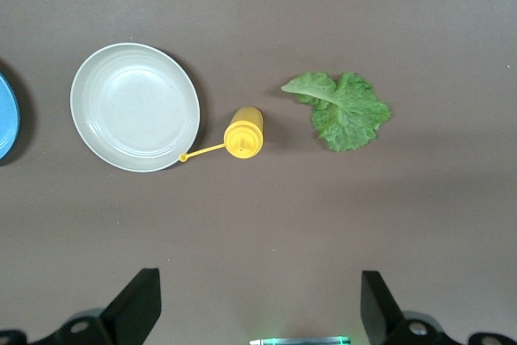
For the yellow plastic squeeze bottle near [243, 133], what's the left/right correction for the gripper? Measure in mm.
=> 37 mm left, more or less.
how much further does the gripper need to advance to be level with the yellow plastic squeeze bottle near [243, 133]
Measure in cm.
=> Roughly 25.4 cm ahead of the tips.
